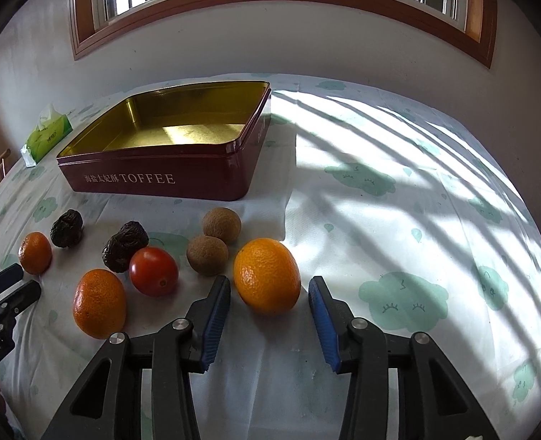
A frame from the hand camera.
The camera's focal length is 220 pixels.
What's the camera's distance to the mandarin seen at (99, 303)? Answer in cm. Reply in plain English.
8.3 cm, roughly.
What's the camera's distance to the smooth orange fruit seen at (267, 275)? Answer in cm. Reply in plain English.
10.1 cm, roughly.
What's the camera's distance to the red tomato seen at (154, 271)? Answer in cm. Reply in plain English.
10.6 cm, roughly.
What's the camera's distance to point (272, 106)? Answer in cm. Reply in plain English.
30.8 cm, roughly.
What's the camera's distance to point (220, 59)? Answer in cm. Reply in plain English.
51.9 cm, roughly.
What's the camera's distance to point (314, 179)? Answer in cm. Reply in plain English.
19.1 cm, roughly.
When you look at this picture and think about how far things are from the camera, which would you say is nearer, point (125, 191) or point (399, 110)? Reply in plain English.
Point (125, 191), it seems.
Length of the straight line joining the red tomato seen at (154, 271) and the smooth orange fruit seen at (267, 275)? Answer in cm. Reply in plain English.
I get 6.2 cm.
